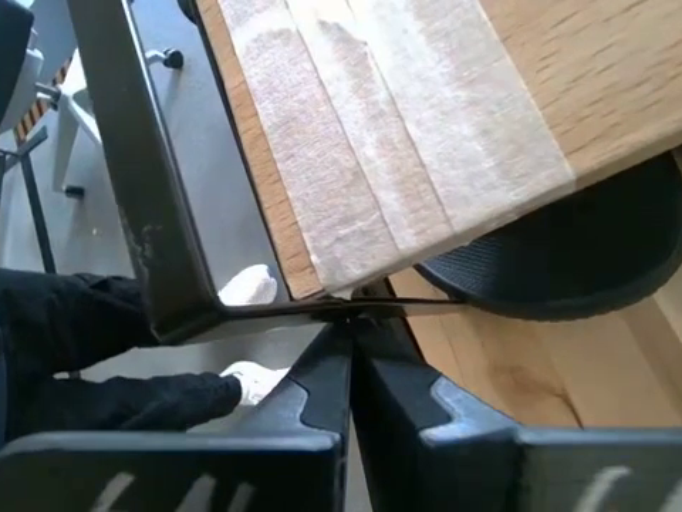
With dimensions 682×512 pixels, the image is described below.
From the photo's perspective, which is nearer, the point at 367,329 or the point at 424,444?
the point at 424,444

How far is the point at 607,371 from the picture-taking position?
0.196 m

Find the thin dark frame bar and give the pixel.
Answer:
(303, 307)

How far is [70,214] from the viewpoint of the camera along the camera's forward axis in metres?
1.698

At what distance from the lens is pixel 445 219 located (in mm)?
89

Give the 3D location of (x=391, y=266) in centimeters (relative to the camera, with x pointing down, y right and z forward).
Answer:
(0.2, 1.0, 9.3)

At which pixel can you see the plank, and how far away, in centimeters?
(415, 128), 9.3 centimeters

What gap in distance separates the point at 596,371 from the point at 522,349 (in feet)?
0.096

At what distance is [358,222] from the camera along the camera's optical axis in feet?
0.312

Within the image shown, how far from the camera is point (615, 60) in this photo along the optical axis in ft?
0.260

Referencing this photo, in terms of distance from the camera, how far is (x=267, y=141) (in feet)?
0.344

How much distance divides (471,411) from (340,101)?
2.68 inches

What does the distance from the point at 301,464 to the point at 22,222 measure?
7.506 feet

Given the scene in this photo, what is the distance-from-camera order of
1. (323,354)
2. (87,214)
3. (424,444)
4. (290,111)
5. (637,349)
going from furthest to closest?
(87,214) → (637,349) → (290,111) → (323,354) → (424,444)

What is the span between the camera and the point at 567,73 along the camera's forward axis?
0.083 metres

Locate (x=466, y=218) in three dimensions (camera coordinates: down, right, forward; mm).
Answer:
(-7, 23, 88)

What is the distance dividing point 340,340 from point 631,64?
2.70 inches

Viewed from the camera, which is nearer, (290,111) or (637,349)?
(290,111)

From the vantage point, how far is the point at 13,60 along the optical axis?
1079mm
